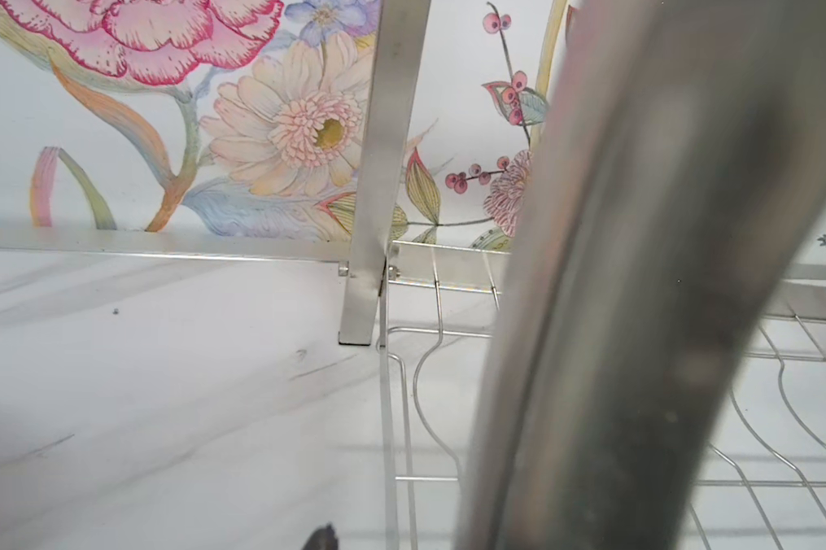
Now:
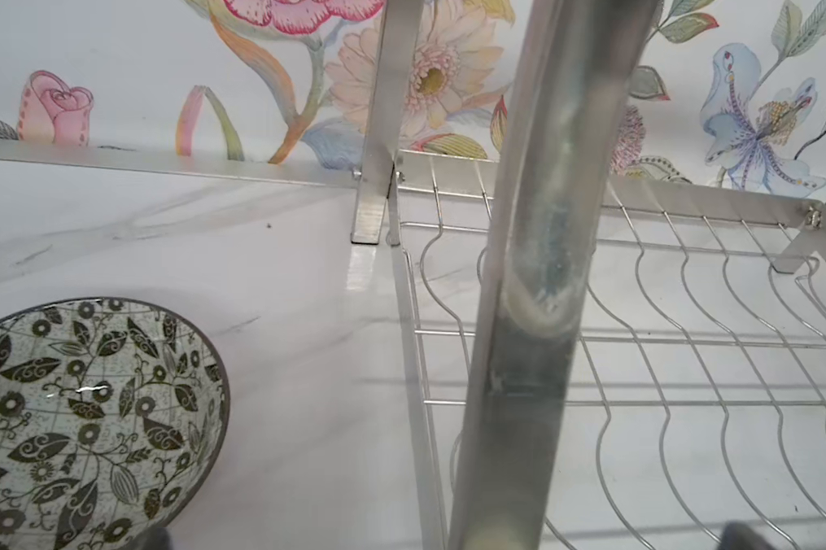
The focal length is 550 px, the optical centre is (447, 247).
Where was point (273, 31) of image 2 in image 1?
[130, 82]
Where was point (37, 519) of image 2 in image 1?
out of view
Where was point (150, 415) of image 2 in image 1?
out of view
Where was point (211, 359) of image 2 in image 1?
out of view
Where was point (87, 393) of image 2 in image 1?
out of view
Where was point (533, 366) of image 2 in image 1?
moved
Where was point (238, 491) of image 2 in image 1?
out of view
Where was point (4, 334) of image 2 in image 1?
out of view
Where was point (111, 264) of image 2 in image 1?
out of view
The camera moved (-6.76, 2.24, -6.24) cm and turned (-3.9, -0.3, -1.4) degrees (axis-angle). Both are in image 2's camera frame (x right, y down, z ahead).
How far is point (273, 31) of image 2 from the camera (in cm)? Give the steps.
In image 1: (130, 82)
Lens distortion: small, but non-square pixels can throw off triangulation
Depth ~ 40.3 cm
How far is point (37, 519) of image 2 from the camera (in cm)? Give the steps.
In image 1: out of view, so can't triangulate
Depth ~ 22.7 cm
